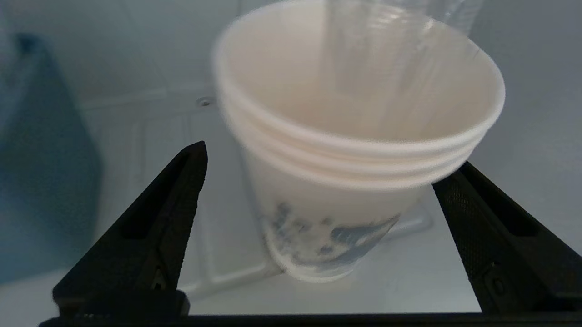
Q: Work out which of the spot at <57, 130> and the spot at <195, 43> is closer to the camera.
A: The spot at <57, 130>
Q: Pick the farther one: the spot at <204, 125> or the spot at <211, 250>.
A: The spot at <204, 125>
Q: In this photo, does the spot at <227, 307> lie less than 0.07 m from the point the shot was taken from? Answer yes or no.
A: No
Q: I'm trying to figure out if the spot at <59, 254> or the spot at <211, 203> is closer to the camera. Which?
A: The spot at <59, 254>
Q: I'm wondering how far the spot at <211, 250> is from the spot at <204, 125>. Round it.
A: 0.10 m
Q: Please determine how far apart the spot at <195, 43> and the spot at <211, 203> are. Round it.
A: 0.12 m
